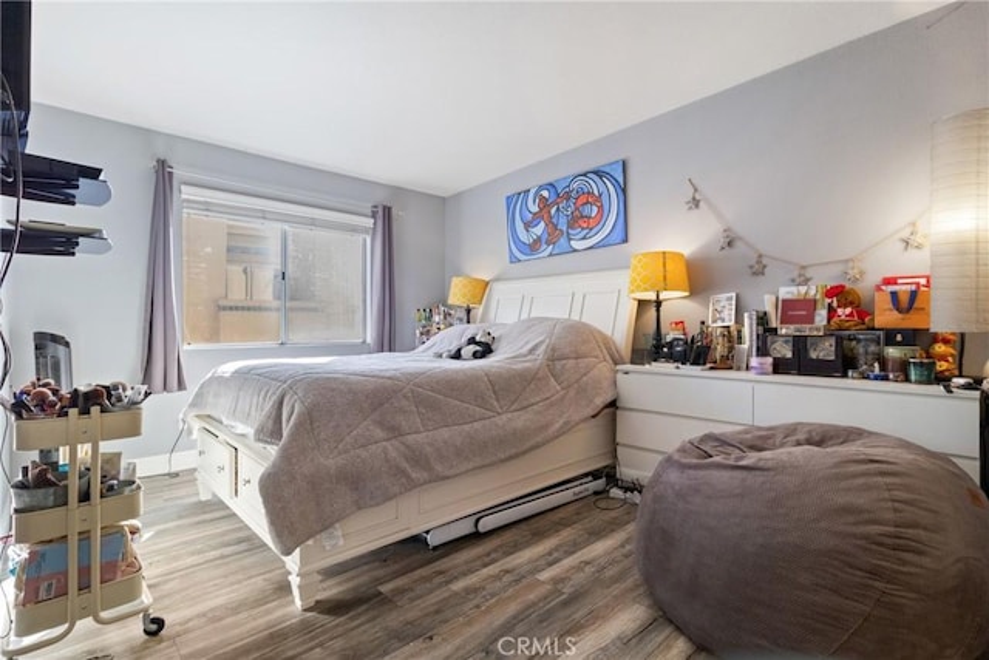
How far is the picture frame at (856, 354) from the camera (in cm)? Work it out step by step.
Edges: (834, 333), (882, 333)
Physical size ≈ 22.4 cm
Apparent size = 882 - 834 = 48 px
Focal length ≈ 450 px
Depth = focal length * physical size / apparent size = 450 * 22.4 / 48 = 210.0 cm
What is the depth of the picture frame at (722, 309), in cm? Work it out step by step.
Edges: (722, 293), (722, 327)
Physical size ≈ 20.1 cm
Apparent size = 327 - 293 = 34 px
Depth = focal length * physical size / apparent size = 450 * 20.1 / 34 = 266.0 cm
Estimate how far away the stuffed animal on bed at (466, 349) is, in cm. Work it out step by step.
Edges: (441, 356), (489, 330)
Physical size ≈ 35.2 cm
Apparent size = sqrt((489 - 441)^2 + (356 - 330)^2) = 55 px
Depth = focal length * physical size / apparent size = 450 * 35.2 / 55 = 288.0 cm
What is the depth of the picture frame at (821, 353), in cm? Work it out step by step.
Edges: (798, 355), (843, 355)
Physical size ≈ 21.2 cm
Apparent size = 843 - 798 = 45 px
Depth = focal length * physical size / apparent size = 450 * 21.2 / 45 = 212.0 cm
